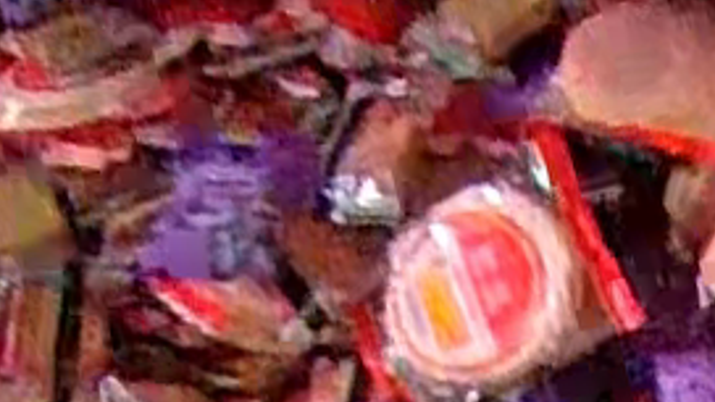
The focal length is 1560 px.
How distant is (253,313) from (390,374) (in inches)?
2.91

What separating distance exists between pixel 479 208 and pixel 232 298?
0.392 feet

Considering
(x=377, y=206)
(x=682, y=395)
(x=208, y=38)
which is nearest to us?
(x=682, y=395)

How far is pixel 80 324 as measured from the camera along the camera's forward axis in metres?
0.71

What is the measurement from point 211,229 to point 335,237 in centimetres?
5.4

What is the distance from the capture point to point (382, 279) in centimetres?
66.4

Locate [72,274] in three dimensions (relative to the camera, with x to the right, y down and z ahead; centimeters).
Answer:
(-12.9, 3.4, 71.9)

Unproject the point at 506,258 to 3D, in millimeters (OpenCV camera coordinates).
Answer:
(61, 24, 635)

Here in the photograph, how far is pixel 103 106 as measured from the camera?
0.73 m

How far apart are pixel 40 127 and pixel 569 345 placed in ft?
0.94

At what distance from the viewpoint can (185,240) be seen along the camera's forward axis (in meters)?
0.69

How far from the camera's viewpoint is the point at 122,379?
0.69 meters

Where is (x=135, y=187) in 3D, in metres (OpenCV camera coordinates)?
(-0.100, -0.006, 0.719)

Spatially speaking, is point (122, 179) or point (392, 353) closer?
point (392, 353)

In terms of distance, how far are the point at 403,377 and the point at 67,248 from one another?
18.2 centimetres

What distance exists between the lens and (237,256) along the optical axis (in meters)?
0.68

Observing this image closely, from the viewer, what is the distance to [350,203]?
68.2 centimetres

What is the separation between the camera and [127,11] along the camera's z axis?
80.5 centimetres

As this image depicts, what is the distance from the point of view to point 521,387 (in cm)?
61.4

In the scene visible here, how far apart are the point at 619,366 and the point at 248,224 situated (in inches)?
7.15

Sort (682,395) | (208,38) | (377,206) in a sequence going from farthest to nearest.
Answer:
(208,38) → (377,206) → (682,395)

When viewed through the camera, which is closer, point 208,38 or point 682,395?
point 682,395

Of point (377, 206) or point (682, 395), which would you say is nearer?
point (682, 395)
